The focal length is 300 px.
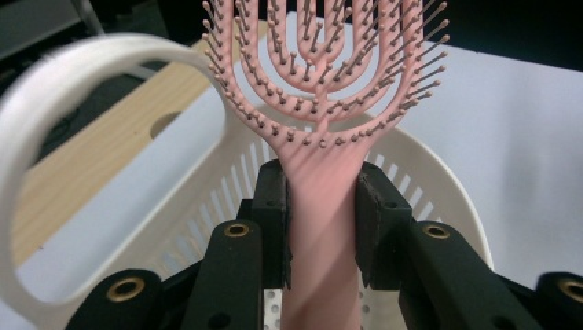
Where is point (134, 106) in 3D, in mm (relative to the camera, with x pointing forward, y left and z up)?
(323, 171, 64)

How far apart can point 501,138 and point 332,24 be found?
0.881 feet

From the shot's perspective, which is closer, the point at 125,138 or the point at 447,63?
the point at 125,138

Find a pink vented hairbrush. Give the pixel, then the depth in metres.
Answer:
(323,88), 0.077 metres

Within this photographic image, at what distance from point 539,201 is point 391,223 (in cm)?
23.1

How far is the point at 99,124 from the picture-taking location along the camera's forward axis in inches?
12.04

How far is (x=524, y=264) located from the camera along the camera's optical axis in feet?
0.652

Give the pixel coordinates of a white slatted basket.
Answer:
(440, 179)

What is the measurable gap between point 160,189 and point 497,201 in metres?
0.265

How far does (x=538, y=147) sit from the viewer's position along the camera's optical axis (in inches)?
10.43

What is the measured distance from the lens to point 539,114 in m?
0.293

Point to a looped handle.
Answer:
(41, 129)

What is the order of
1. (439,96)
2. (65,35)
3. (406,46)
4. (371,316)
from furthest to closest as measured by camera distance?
(65,35), (439,96), (371,316), (406,46)

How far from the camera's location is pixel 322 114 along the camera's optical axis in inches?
3.03

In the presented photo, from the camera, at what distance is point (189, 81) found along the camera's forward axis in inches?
13.84

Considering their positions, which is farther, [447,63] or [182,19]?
[182,19]

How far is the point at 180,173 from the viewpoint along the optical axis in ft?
0.814

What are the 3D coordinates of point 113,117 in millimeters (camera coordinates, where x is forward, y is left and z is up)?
(312, 187, 50)

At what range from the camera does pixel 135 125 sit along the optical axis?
304 mm

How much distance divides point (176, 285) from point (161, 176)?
200 mm
